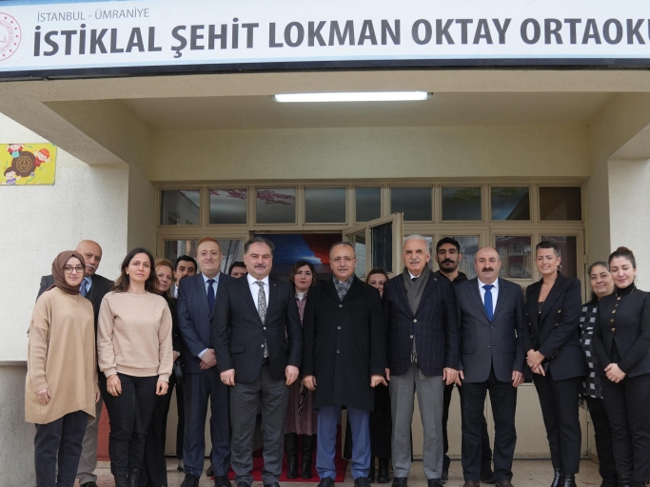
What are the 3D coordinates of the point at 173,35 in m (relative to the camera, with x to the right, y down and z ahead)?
(-0.81, -1.11, 4.03)

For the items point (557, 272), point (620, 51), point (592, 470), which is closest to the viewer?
point (620, 51)

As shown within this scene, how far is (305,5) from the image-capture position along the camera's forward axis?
3.98 metres

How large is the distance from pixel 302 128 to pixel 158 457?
3160 millimetres

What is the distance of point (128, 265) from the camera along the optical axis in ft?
14.7

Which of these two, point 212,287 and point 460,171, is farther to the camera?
point 460,171

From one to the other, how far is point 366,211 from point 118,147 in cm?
221

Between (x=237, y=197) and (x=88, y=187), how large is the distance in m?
1.32

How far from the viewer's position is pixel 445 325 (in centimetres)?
471

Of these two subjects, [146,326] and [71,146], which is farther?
[71,146]

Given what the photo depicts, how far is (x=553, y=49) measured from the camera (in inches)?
151

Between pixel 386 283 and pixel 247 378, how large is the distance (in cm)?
109

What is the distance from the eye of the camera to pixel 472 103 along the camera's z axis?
5.96 metres

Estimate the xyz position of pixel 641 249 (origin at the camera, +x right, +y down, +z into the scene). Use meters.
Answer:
(2.53, 0.05, 5.80)

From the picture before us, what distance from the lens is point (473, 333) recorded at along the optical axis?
184 inches

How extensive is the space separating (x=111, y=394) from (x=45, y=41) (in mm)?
2000

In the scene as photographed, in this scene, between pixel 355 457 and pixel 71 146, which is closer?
pixel 355 457

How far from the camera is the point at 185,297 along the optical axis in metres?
4.86

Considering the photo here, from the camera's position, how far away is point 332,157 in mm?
6603

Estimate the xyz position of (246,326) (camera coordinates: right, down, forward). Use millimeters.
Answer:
(-479, 514, 4584)

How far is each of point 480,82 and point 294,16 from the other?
3.54ft

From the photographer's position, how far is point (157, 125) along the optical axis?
6577 millimetres

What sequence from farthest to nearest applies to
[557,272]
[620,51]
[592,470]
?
1. [592,470]
2. [557,272]
3. [620,51]
